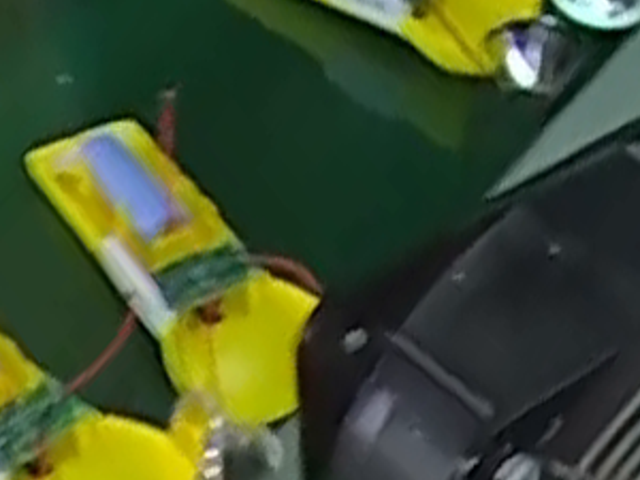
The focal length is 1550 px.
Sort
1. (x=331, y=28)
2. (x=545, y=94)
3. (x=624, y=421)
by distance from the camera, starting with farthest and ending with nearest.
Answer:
(x=331, y=28)
(x=545, y=94)
(x=624, y=421)

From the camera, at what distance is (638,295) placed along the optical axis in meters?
0.30

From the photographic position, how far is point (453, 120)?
56.4 cm

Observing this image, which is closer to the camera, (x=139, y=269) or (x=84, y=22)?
(x=139, y=269)

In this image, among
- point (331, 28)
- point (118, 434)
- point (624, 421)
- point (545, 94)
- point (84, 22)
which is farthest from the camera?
point (84, 22)

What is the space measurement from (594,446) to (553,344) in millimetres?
21

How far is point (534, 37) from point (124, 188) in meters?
0.15

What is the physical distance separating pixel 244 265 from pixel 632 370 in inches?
7.96

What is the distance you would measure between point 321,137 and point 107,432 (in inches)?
8.32

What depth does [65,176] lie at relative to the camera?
0.52 m

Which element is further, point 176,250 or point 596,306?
point 176,250

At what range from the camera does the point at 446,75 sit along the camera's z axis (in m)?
0.56

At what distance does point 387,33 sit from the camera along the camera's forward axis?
0.57m

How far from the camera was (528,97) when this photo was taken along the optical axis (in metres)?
0.54

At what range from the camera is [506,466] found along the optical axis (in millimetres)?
281

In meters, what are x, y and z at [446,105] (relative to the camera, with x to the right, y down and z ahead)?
(0.046, -0.049, 0.564)

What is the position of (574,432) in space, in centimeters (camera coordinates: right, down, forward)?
(4.8, 3.6, 29.4)

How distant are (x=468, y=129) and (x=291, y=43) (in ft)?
0.30

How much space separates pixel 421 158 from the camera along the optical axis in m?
0.58

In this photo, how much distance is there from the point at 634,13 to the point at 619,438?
274mm

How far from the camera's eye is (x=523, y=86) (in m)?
0.54

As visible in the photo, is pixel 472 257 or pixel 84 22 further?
pixel 84 22

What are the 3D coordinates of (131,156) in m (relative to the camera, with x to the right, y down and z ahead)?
(-0.063, -0.028, 0.514)
